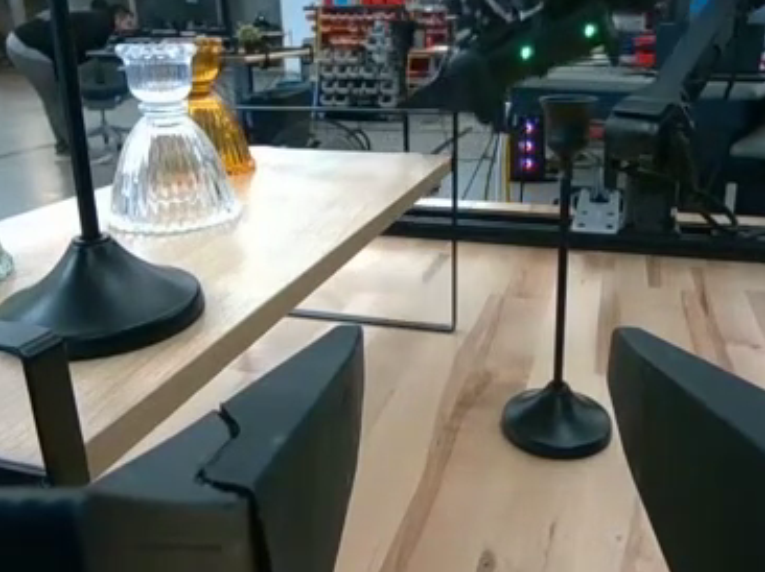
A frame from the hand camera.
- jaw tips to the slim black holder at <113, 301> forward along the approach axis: 12 cm
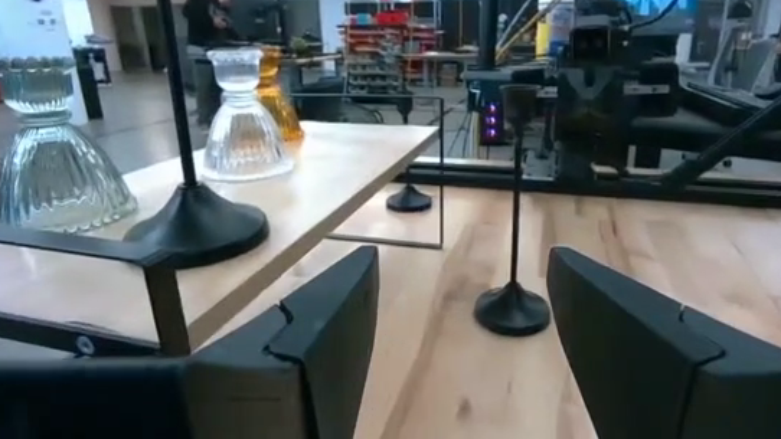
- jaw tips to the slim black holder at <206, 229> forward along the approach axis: 12 cm
